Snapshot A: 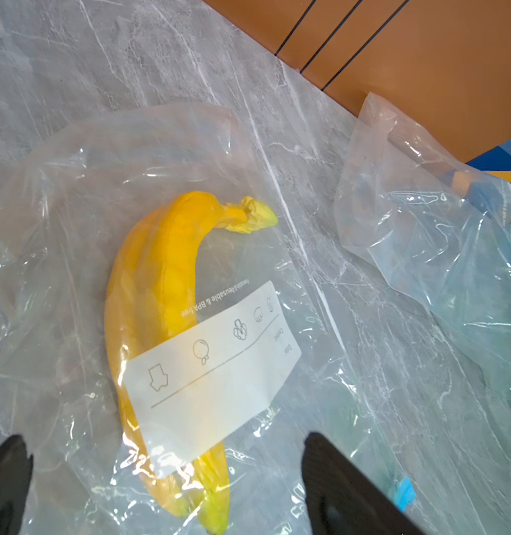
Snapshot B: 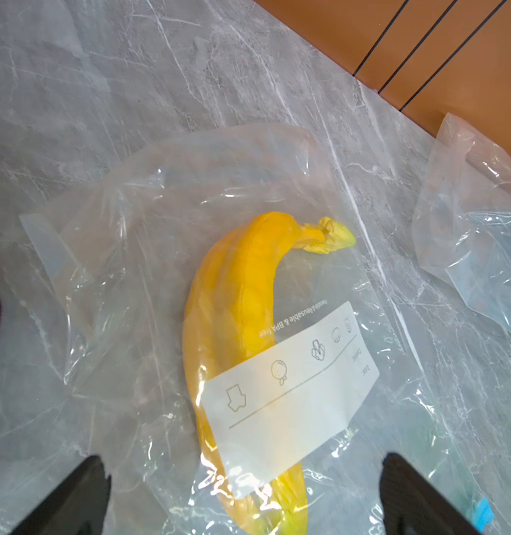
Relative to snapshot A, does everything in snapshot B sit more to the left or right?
right
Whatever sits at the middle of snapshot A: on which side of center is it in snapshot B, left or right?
right
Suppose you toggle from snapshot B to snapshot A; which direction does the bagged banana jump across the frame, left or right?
left
